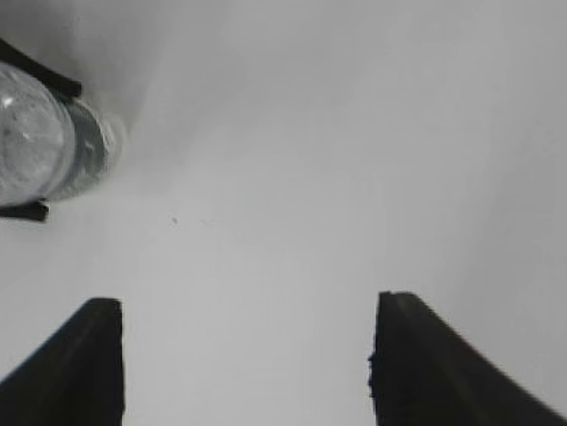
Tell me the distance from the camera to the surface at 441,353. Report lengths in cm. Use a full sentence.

The depth of the surface at 441,353 is 9.5 cm.

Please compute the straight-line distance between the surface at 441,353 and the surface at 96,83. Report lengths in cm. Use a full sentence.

The surface at 441,353 and the surface at 96,83 are 30.5 cm apart.

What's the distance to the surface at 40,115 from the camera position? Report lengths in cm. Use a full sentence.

The camera sees the surface at 40,115 at a depth of 26.0 cm.

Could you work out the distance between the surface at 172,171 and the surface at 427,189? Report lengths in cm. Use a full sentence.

The real-world distance between the surface at 172,171 and the surface at 427,189 is approximately 14.0 cm.

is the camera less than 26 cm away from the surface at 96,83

no

